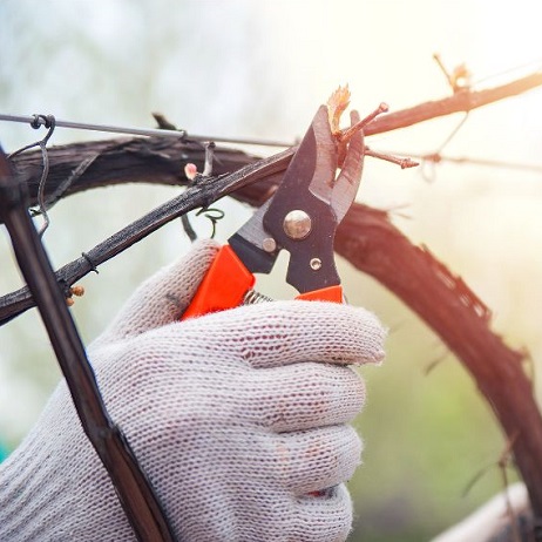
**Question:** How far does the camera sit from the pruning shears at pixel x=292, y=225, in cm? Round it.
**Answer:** About 38 centimetres.

